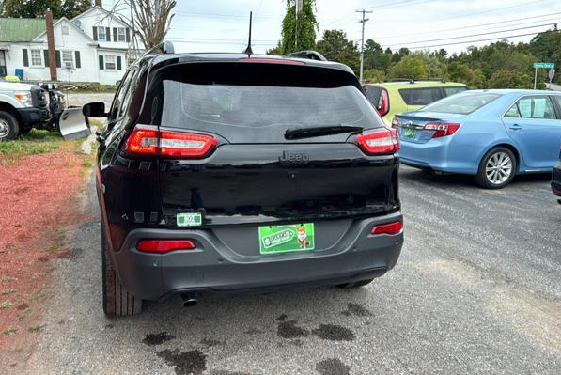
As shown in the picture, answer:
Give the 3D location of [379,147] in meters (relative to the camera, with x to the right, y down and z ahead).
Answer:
(0.60, -0.25, 2.96)

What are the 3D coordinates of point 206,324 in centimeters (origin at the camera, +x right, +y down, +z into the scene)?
(-51, 95, 335)

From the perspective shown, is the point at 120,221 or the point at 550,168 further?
the point at 550,168

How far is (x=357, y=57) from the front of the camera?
71239 mm

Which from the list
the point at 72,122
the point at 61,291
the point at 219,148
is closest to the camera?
the point at 219,148

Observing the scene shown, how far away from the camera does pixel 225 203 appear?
2608 millimetres

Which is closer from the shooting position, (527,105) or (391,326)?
(391,326)

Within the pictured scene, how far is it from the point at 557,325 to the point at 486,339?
0.64m

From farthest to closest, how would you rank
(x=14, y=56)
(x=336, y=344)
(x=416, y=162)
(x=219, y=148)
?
(x=14, y=56)
(x=416, y=162)
(x=336, y=344)
(x=219, y=148)

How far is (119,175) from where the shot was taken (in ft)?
8.85

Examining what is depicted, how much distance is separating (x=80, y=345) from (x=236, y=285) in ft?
3.83

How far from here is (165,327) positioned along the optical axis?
3296 millimetres

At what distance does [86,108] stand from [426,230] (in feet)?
13.1

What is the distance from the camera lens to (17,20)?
44.7 m

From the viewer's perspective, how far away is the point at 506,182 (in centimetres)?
803

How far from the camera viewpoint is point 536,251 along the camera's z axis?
5.01m

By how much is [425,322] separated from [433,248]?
1762 millimetres

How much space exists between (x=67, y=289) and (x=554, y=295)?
12.9 ft

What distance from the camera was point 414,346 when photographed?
10.2 ft

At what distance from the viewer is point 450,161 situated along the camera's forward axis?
7.58 meters

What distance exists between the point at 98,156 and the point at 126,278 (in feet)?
6.00

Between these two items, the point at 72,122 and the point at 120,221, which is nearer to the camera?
the point at 120,221

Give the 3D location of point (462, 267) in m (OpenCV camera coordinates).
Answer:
(1.70, 0.74, 4.53)
